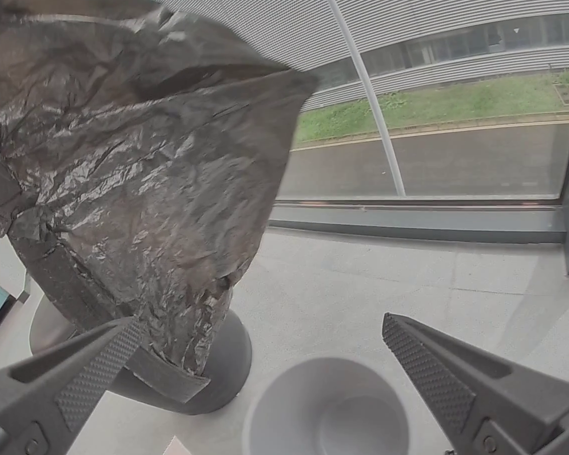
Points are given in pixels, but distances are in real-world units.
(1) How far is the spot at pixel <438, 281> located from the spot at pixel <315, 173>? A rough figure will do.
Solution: 435 millimeters
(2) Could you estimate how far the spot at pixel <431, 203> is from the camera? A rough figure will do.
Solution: 633 millimeters
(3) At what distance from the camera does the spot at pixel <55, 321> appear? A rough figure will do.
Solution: 317 millimeters
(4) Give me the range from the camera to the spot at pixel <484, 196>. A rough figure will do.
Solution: 547 millimeters
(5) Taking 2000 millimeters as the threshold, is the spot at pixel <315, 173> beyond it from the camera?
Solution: nope
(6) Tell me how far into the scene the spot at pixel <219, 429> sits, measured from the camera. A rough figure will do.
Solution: 552 millimeters
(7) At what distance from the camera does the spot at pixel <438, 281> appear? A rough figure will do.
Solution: 562 millimeters
